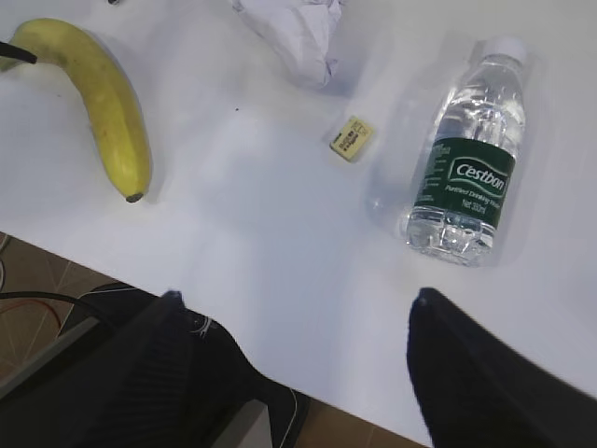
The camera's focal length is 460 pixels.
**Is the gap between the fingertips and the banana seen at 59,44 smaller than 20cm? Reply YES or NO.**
NO

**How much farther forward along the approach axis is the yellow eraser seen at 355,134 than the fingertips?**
The axial distance from the jaws to the yellow eraser seen at 355,134 is 26.4cm.

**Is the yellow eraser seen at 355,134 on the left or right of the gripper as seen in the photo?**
Measured against the claw, the yellow eraser seen at 355,134 lies right.

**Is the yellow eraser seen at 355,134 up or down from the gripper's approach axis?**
To aim directly at the yellow eraser seen at 355,134, the end effector must shift, in its own frame, down.

